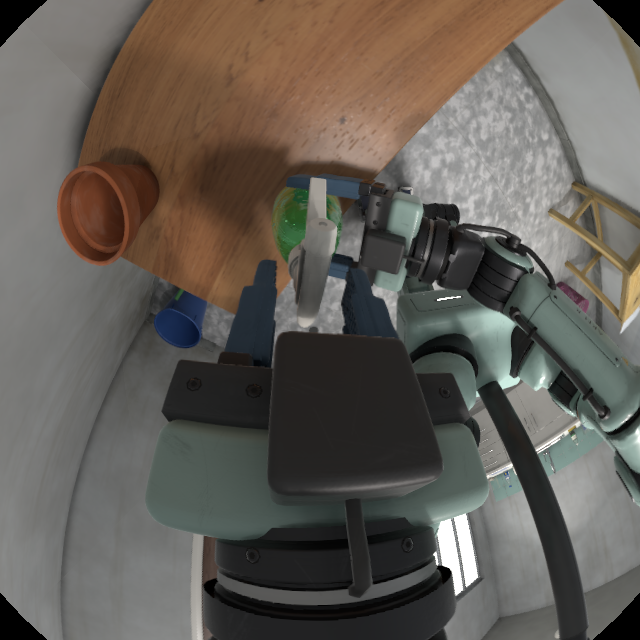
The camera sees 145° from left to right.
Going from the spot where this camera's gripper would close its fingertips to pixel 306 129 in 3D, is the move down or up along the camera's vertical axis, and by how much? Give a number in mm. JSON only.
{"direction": "up", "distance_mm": 205}

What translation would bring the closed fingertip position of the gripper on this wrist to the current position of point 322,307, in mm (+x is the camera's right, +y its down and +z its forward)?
(20, -50, 1326)

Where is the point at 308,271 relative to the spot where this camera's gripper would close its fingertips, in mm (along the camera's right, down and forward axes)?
(0, 0, -37)

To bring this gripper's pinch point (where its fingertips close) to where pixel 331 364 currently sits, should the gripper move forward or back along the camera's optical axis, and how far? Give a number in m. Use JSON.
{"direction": "back", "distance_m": 0.106}

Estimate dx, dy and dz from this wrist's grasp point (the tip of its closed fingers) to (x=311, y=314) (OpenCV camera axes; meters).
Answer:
(0.001, 0.020, -0.001)

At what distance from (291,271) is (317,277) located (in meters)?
0.061

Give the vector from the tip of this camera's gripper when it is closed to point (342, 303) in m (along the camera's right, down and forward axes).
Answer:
(0.020, 0.013, 0.005)

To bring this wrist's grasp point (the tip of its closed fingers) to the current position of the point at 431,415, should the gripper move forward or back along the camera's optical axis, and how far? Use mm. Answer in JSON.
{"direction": "back", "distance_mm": 88}

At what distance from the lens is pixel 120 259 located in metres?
0.615

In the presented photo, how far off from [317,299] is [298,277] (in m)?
0.016

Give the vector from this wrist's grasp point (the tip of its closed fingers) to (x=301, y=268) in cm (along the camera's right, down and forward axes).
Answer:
(-0.4, -0.4, -2.6)

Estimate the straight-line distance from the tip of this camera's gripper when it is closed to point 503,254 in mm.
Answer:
181

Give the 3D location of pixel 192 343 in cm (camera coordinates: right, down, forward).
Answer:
(-71.3, 13.1, 129.1)

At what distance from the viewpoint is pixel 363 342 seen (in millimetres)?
57

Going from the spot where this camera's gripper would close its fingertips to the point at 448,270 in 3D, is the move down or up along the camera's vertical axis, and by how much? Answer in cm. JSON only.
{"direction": "up", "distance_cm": 2.3}

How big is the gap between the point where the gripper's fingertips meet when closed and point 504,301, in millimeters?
193

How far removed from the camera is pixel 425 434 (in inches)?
1.60

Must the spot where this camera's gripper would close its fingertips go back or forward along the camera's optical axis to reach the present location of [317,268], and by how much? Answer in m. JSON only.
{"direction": "back", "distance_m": 0.039}

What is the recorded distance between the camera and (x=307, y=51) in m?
0.173

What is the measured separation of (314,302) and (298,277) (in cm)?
1.7
